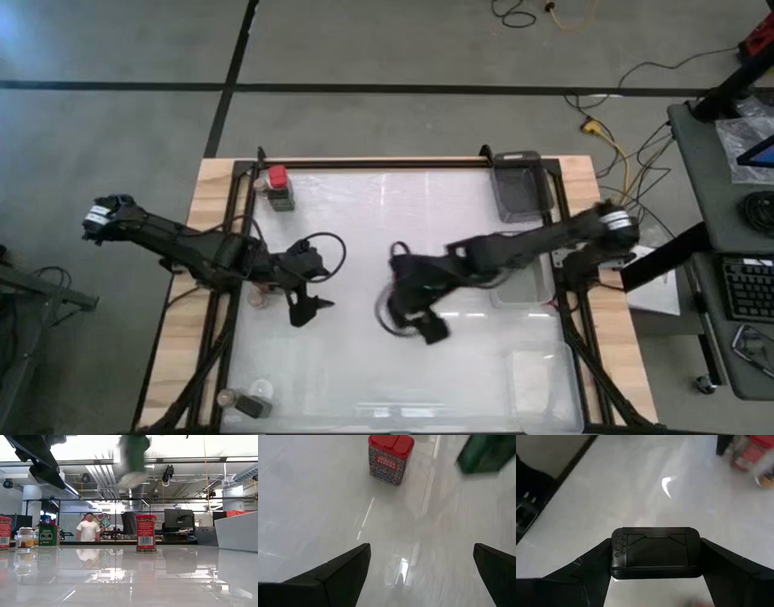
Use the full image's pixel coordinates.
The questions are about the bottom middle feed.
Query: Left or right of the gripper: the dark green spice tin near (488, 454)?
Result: right
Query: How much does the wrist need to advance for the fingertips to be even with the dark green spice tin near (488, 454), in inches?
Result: 2.4 inches
